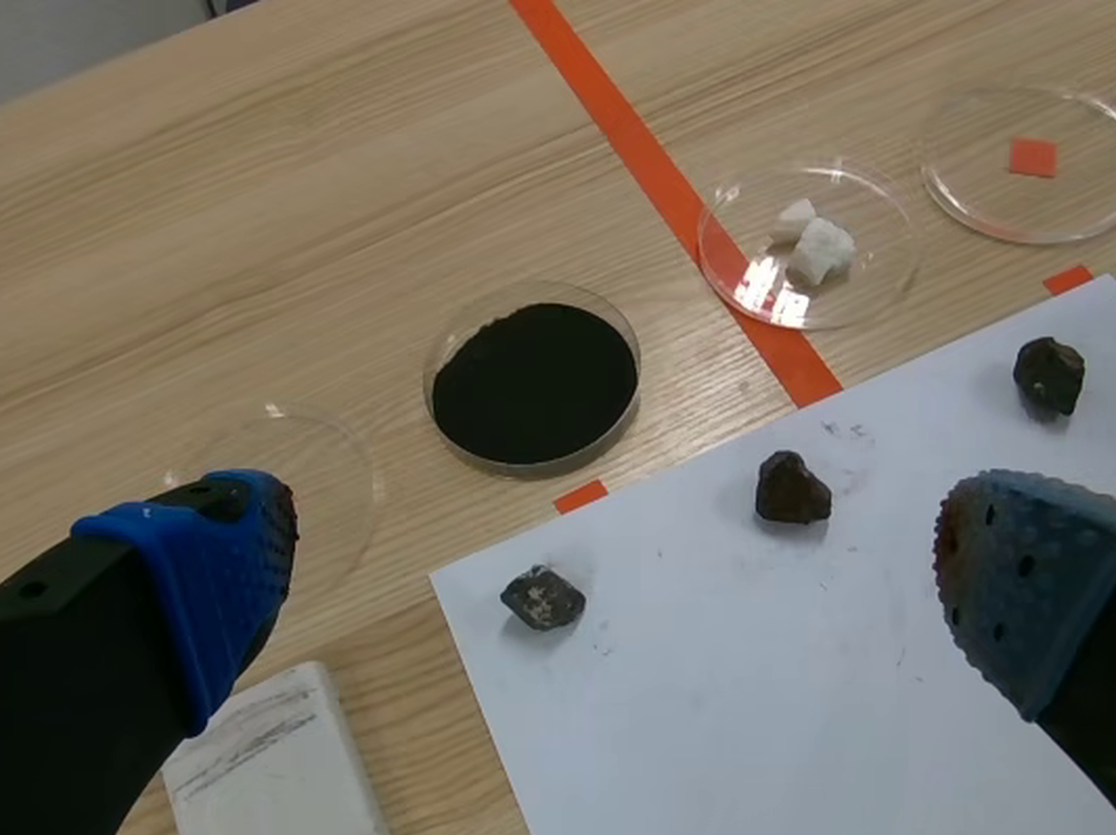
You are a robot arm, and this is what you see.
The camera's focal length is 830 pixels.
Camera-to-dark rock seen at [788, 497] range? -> 28.8 centimetres
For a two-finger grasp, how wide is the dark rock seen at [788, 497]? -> 2.3 centimetres
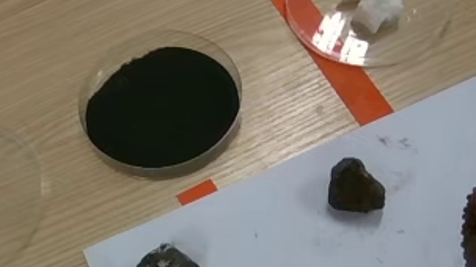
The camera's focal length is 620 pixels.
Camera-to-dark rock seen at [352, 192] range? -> 28.8 centimetres
